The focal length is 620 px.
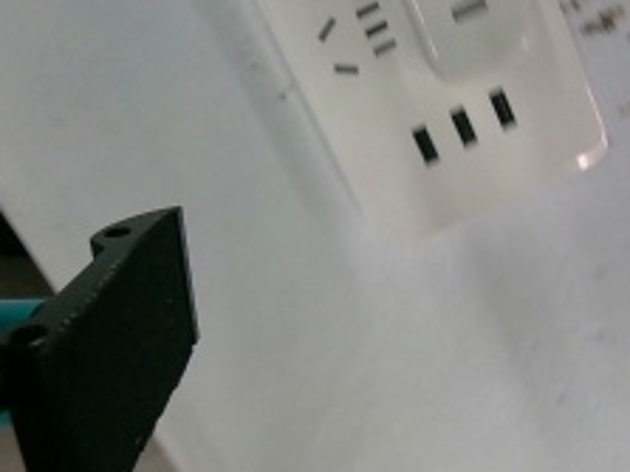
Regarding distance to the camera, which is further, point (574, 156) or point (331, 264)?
point (331, 264)

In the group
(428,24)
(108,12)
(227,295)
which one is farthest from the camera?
(227,295)

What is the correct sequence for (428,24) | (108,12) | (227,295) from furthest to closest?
(227,295), (108,12), (428,24)

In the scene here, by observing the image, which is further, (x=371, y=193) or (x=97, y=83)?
(x=97, y=83)

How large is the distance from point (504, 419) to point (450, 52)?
160 millimetres

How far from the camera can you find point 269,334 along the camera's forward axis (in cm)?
26.1

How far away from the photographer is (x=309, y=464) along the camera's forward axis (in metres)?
0.276

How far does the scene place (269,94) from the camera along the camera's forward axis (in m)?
0.234

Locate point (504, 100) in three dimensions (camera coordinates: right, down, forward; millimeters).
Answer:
(63, -45, 197)

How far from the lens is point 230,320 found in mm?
261

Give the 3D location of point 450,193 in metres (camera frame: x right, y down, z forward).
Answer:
(0.047, -0.014, 0.207)

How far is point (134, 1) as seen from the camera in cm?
22.8

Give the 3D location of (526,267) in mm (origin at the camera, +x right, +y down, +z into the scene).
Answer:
(86, 13, 242)

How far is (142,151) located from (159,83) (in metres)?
0.027

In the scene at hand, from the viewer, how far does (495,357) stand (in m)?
0.254

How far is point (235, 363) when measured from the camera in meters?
0.266

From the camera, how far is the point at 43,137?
0.245 meters

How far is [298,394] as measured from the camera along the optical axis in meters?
0.267

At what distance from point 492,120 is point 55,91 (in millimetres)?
162

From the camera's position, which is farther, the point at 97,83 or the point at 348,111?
the point at 97,83

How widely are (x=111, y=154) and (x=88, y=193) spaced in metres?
0.019

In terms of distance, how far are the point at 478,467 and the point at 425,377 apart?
2.07 inches

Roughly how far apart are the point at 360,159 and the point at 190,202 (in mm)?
77
